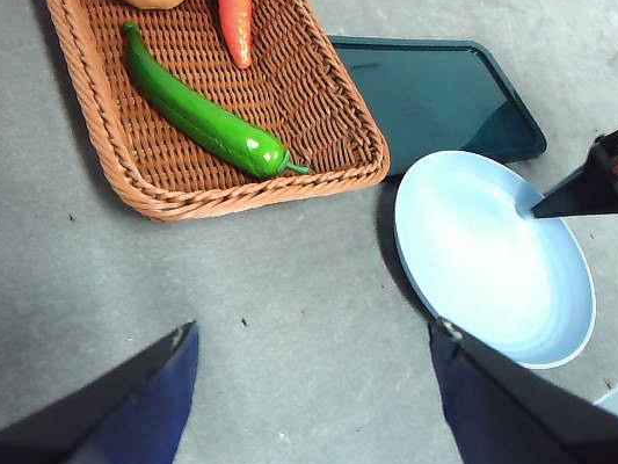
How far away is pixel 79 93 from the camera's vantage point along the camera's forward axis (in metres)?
0.30

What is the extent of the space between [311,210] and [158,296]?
0.442 ft

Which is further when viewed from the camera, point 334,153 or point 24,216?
point 334,153

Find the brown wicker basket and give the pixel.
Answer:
[228, 189]

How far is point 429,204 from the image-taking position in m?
0.46

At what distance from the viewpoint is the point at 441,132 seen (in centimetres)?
51.2

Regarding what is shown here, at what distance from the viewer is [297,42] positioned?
41.5 cm

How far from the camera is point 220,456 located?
11.43 inches

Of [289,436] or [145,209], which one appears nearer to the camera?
[145,209]

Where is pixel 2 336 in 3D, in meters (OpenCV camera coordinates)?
(-0.158, 0.054, 0.276)

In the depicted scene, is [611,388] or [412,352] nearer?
[412,352]

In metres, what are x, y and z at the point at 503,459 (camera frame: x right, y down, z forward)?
(0.035, 0.041, 0.094)

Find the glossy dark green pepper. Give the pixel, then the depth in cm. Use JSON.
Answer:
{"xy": [198, 114], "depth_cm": 35.1}

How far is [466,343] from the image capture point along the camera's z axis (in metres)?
0.11

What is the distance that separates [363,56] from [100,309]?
0.35 metres

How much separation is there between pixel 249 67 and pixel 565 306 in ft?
1.10

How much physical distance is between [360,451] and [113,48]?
1.062 ft

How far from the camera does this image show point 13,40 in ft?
1.20

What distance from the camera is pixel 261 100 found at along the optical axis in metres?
0.42

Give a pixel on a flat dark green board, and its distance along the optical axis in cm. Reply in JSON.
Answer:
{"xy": [430, 91], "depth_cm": 53.9}
